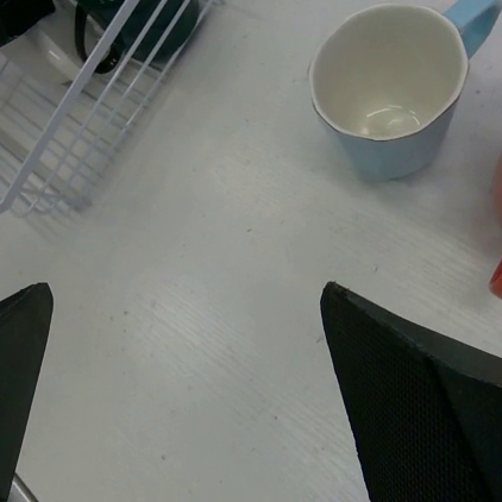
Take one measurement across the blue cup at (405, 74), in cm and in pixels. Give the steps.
Real size ≈ 8.0 cm
Endpoints: (326, 39), (458, 98)
Size in pixels = √((458 − 326)² + (98 − 39)²) = 145 px
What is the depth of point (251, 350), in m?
0.364
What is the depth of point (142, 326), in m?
0.408
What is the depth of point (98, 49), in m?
0.343
